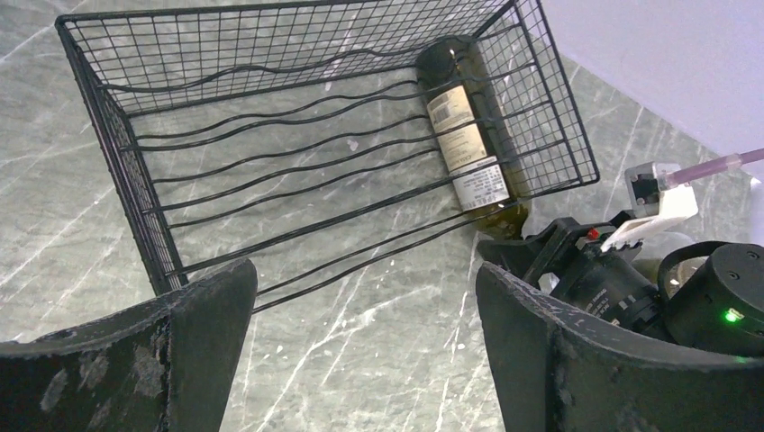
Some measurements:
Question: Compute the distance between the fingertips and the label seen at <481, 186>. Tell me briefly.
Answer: About 277mm from the label seen at <481, 186>.

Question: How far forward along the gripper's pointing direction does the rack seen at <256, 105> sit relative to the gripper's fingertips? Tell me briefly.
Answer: Looks like 253mm.

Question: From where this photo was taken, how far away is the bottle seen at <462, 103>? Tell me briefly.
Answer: 397mm from the camera.

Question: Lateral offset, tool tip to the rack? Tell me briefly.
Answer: About 122mm to the left.

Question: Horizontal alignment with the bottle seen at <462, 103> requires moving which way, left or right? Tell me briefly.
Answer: Right, judging by the image.

